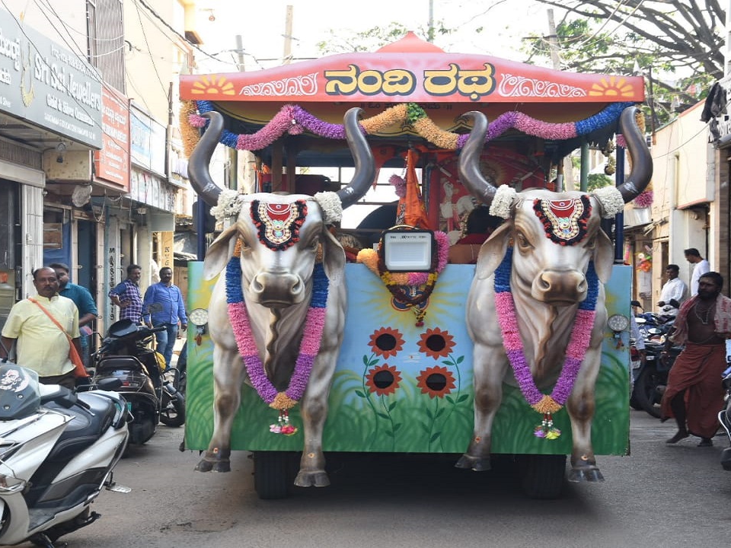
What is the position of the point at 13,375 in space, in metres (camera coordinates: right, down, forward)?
(-1.68, 0.49, 4.93)

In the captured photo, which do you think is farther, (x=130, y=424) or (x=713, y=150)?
(x=713, y=150)

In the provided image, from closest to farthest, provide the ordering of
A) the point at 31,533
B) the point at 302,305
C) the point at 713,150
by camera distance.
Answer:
the point at 31,533 < the point at 302,305 < the point at 713,150

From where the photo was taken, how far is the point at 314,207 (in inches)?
227

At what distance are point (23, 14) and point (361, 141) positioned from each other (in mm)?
8821

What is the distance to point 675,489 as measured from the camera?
7171 millimetres

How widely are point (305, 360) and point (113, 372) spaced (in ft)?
10.7

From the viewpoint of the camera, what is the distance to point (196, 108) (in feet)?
21.9

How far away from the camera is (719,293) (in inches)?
351

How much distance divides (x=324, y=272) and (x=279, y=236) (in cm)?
48

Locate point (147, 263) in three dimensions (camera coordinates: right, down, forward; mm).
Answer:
(-4629, -218, 21814)

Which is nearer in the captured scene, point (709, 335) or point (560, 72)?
point (560, 72)

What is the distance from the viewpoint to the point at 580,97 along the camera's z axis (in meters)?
6.55

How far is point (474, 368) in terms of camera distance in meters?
6.09

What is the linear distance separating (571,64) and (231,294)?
1451 centimetres

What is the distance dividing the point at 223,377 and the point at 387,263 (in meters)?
1.18

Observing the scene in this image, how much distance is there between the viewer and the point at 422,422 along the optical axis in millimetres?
6183

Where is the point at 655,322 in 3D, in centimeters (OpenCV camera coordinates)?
(336, 56, 1183)

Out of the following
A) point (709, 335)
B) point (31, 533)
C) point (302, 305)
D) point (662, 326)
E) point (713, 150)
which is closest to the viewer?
point (31, 533)

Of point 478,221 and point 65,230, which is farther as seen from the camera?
point 65,230

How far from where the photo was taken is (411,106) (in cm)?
657

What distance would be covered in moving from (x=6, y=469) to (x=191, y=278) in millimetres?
1971

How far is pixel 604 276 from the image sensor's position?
19.6 ft
